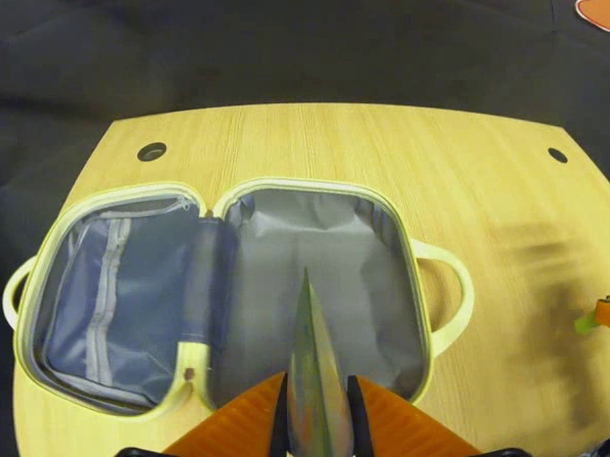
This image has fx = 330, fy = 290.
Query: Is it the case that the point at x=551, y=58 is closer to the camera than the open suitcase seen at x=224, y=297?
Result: No.
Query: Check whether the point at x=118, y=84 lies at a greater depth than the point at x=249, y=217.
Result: Yes.
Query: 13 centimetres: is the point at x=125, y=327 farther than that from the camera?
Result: Yes.
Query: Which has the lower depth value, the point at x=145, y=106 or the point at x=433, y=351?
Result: The point at x=433, y=351.
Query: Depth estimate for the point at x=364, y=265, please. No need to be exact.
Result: 40 centimetres.
